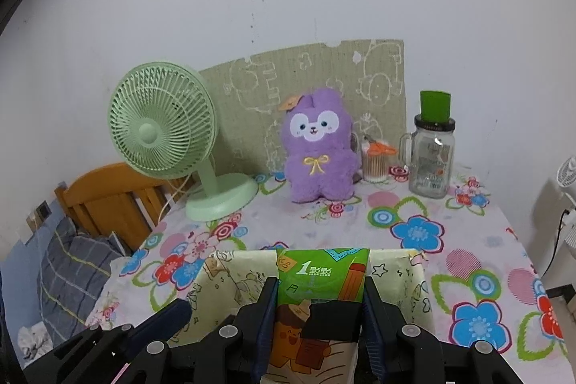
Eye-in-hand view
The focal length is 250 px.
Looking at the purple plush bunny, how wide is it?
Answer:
118 millimeters
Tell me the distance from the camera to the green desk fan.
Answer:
301 millimeters
